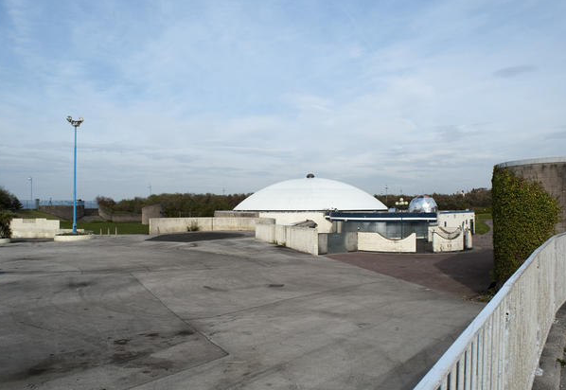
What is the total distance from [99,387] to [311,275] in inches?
411

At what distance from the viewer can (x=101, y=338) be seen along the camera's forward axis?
806cm

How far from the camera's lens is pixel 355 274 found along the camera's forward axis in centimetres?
1611

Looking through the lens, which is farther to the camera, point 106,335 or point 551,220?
point 551,220

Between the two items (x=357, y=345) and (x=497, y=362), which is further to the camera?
(x=357, y=345)

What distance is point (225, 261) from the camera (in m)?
18.7

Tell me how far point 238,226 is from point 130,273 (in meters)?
24.7

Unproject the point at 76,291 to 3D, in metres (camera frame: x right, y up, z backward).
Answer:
(-5.85, -2.74, -12.32)

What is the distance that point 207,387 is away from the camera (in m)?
5.77

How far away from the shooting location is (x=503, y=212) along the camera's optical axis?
38.7 ft

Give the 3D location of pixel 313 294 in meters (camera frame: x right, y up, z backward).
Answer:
(0.92, -2.93, -12.18)

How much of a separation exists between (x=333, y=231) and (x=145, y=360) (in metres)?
31.1

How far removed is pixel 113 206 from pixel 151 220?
50.4m

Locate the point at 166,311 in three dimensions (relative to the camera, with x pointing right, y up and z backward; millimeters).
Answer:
(-2764, -2798, -10179)

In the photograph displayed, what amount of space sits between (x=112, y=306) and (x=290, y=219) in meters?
31.7

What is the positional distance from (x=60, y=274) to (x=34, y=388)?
33.1 ft

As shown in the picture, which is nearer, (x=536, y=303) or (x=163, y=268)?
(x=536, y=303)

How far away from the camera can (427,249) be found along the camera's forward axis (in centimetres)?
2487

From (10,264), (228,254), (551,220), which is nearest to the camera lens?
(551,220)

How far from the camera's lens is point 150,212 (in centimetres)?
5223

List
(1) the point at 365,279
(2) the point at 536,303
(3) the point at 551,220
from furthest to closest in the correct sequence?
(1) the point at 365,279
(3) the point at 551,220
(2) the point at 536,303

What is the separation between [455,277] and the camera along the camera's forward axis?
16.0 m

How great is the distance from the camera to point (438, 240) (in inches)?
955
